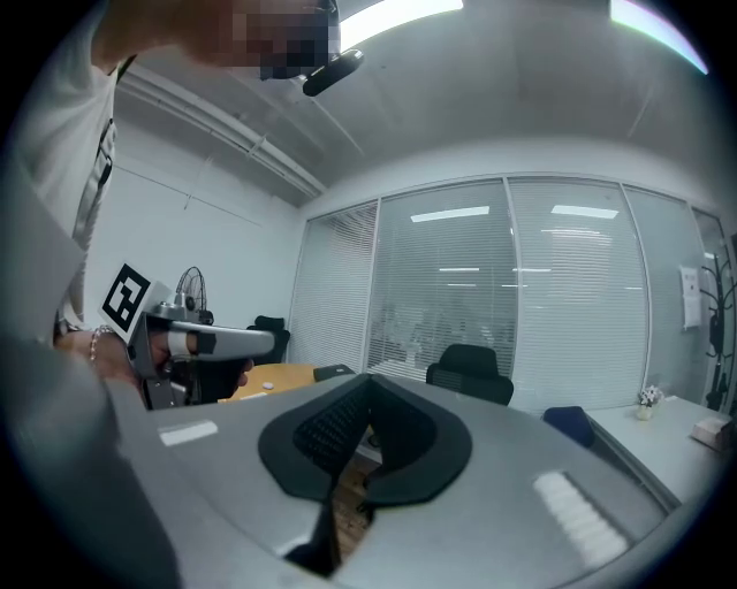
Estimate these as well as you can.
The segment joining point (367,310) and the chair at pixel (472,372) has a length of 0.91 m.
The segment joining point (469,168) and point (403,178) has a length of 0.62 m.
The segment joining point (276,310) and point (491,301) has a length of 2.29 m.
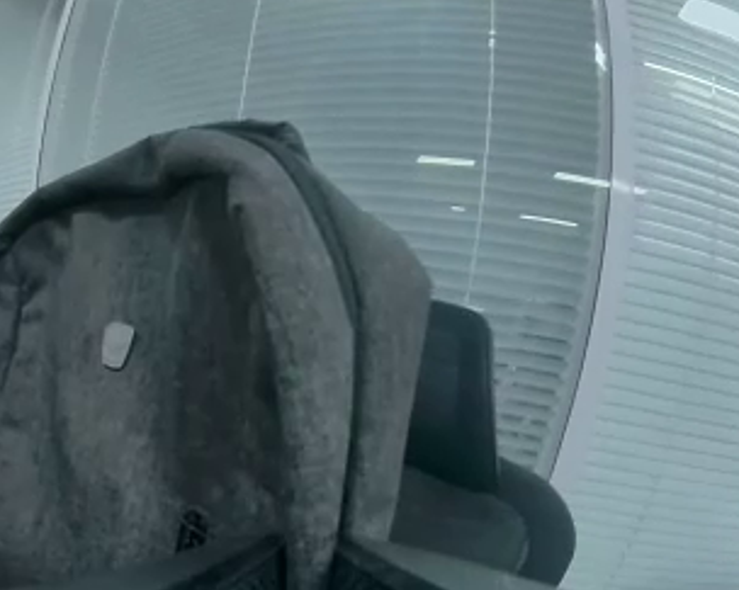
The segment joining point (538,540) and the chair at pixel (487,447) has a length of 0.11 m.
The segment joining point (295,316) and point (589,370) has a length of 0.48 m.
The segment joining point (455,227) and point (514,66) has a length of 0.25 m.
